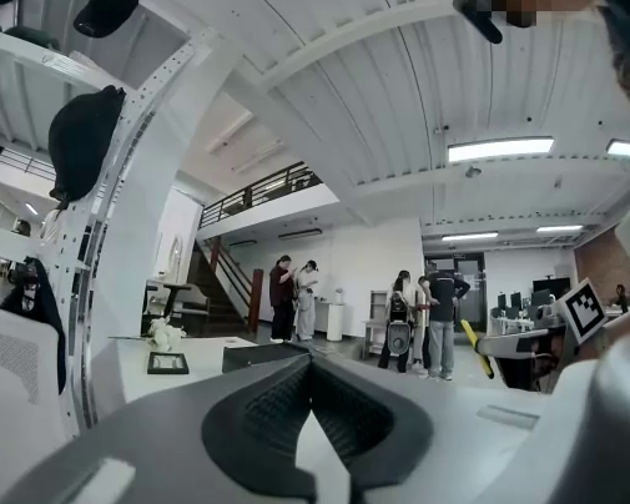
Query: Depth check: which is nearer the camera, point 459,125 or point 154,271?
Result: point 459,125
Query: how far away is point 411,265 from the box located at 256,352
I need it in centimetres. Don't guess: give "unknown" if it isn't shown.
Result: 352
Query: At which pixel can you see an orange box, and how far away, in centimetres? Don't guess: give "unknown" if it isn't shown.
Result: unknown
